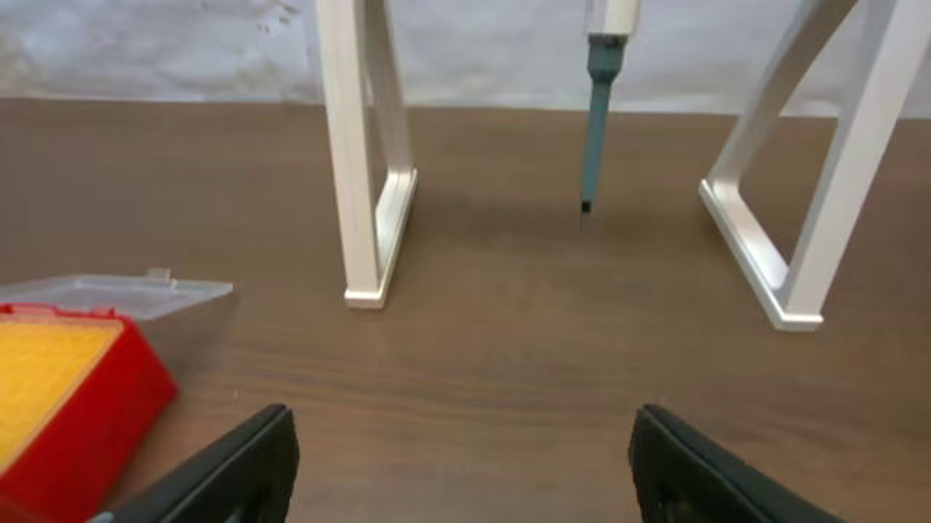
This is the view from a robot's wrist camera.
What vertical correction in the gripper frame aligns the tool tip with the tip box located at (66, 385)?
Go 79 mm down.
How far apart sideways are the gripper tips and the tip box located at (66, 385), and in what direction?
Maybe 185 mm left.
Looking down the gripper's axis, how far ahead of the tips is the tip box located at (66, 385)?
89 mm in the pointing direction.
